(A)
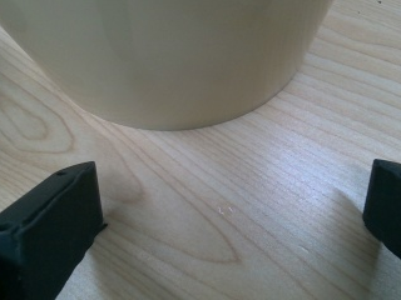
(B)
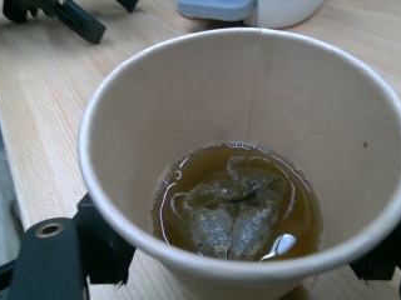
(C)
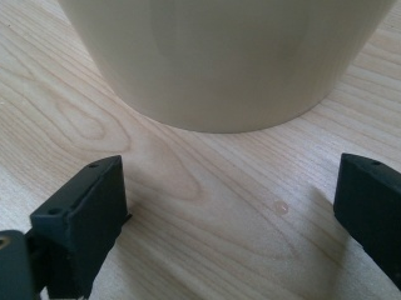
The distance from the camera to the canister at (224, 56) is three inches.
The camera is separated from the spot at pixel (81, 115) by five inches.
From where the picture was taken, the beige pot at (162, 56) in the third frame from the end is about three inches away.
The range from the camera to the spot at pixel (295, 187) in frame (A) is four inches.
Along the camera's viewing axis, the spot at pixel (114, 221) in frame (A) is four inches out.
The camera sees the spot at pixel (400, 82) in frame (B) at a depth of eight inches.
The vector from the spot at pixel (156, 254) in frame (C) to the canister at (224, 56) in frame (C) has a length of three inches.
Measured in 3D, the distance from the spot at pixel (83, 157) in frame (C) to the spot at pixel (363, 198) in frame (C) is four inches.
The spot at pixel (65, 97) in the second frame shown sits eight inches from the camera.
